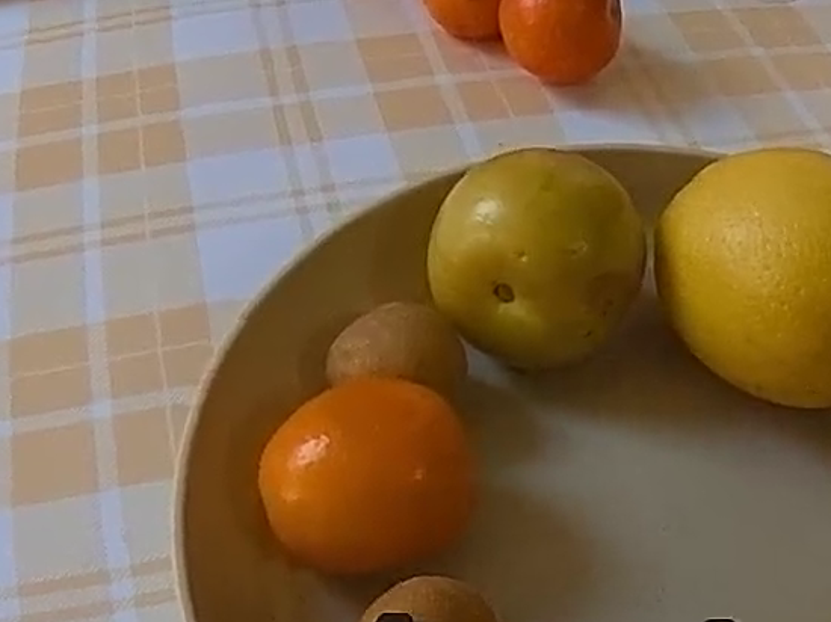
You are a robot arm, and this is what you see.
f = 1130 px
More than 2.7 cm wide: is that true of the orange at (373, 474)?
a) Yes
b) No
a) Yes
Find which of the beige plate at (650, 501) and the orange at (373, 474) lies farther from the camera.
a) the beige plate
b) the orange
a) the beige plate
What is the depth value of the yellow fruit at (793, 277)?
a) 38.7 cm
b) 21.5 cm
b) 21.5 cm
How far would I have to move to get from the orange at (373, 474) to the yellow fruit at (793, 277) in a straight line?
a) 49.7 cm
b) 28.0 cm
c) 8.9 cm
d) 15.7 cm
c) 8.9 cm
